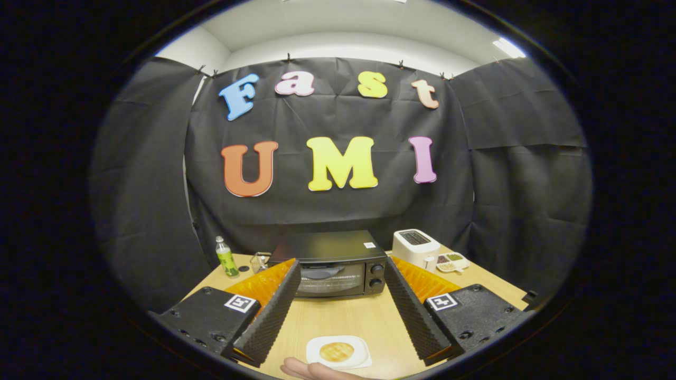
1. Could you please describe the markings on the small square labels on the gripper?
Black-and-white blocky patterns
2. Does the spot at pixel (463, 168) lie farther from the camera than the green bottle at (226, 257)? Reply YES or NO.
YES
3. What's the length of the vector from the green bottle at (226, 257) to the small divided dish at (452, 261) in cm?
about 87.4 cm
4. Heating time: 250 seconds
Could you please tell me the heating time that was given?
250 seconds
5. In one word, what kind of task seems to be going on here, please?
Cooking
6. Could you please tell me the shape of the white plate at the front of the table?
The plate is square with rounded corners.
